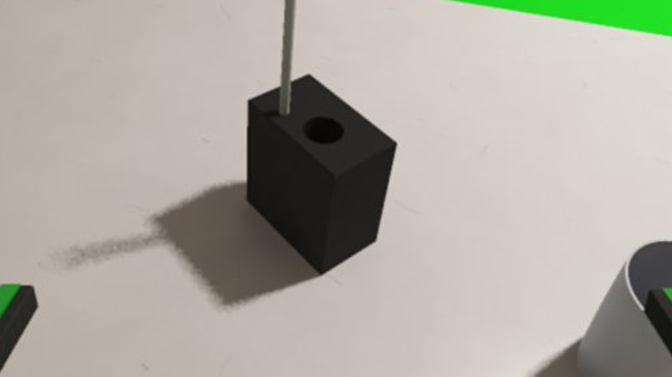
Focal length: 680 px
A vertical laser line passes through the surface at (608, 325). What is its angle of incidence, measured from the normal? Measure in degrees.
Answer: ~88 deg
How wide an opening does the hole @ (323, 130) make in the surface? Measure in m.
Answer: ~0.019 m
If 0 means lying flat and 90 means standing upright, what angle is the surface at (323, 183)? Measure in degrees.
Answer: ~90 deg
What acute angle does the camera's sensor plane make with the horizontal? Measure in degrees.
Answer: ~45 deg
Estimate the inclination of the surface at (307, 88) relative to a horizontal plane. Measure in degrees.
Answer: ~0 deg
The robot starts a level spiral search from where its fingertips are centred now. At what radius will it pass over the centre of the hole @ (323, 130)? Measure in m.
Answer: ~0.179 m
